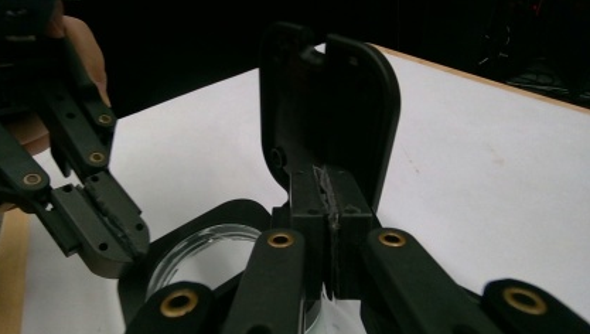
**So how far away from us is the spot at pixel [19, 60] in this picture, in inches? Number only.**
5

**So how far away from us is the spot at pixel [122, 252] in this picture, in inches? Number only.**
5

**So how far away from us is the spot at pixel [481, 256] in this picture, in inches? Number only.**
8

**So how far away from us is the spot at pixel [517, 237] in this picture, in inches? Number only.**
8

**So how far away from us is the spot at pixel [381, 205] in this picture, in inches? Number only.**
10

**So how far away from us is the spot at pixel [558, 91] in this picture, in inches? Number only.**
54

